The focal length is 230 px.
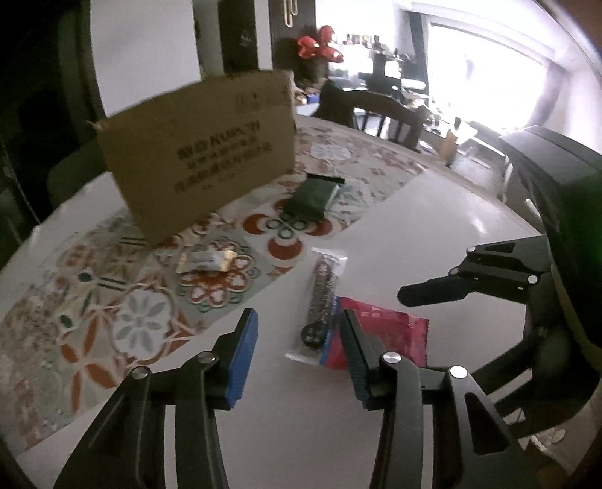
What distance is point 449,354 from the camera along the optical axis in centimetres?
14.4

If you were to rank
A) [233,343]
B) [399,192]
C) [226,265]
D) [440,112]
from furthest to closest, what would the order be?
[440,112], [399,192], [226,265], [233,343]

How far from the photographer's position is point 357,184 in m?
0.299

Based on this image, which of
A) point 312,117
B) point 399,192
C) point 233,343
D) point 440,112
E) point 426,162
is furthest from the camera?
point 440,112

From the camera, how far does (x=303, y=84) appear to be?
209.3 cm

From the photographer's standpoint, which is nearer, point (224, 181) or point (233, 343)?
point (233, 343)

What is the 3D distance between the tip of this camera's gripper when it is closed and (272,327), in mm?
48

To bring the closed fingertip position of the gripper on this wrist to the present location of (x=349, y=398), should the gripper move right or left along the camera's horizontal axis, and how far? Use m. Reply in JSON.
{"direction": "right", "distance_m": 0.035}

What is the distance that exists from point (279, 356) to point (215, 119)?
0.736 ft

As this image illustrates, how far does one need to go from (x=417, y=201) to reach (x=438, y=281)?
178mm

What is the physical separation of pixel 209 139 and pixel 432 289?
24.2cm

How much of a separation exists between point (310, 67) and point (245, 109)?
8.916ft

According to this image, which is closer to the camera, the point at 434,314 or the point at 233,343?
the point at 233,343

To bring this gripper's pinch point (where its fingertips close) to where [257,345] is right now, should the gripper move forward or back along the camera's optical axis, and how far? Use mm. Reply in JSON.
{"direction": "forward", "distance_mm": 30}

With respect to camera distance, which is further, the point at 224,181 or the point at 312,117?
the point at 312,117

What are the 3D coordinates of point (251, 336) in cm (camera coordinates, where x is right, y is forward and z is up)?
(-2.2, 10.2, -3.8)

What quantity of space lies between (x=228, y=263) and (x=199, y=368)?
0.142 metres

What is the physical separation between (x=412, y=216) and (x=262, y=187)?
0.198 metres

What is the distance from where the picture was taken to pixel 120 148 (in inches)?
5.55

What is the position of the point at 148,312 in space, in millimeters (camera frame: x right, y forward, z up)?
(-138, 178, -52)

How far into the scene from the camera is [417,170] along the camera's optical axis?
0.336 meters

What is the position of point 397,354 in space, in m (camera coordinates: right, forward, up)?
(0.037, 0.076, -0.037)

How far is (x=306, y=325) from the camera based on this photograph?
0.155m

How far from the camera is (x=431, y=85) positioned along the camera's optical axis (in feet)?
8.883

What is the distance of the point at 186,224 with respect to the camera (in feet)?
0.809

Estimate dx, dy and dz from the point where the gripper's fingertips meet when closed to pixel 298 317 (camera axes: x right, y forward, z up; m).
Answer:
(0.000, 0.044, -0.013)

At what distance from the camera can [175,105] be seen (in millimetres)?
155
